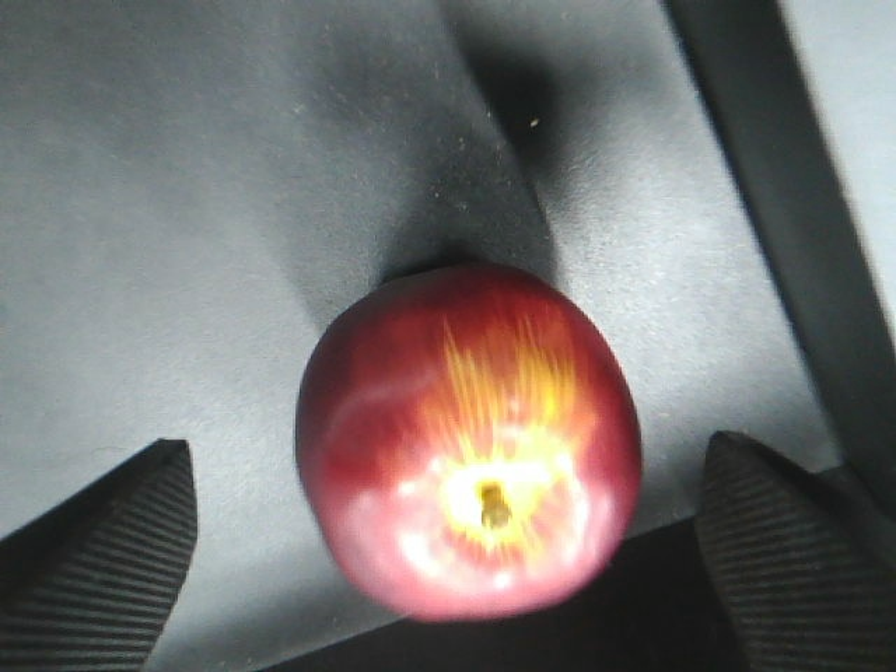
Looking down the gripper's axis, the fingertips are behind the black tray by 7.3 centimeters.
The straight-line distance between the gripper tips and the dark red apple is 0.8 centimeters.
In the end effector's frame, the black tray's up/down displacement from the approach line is 3.2 centimeters up.
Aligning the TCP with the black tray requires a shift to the left.
